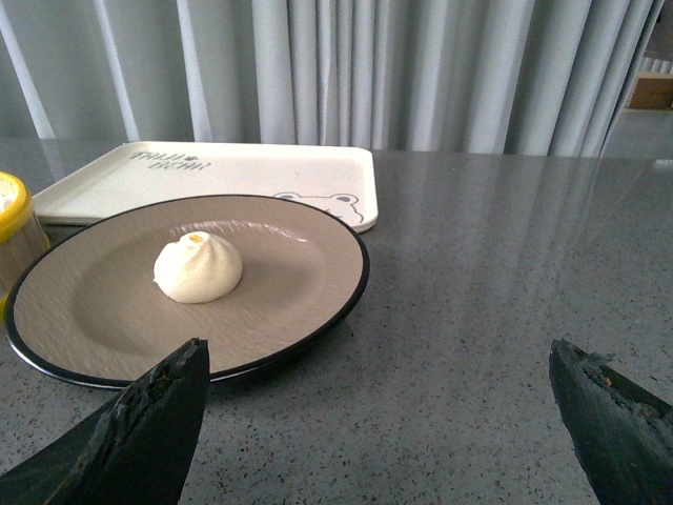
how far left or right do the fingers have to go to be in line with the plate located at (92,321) 6.2 inches left.
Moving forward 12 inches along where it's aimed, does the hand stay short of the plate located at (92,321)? Nope.
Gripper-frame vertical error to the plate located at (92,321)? 3.6 inches down.
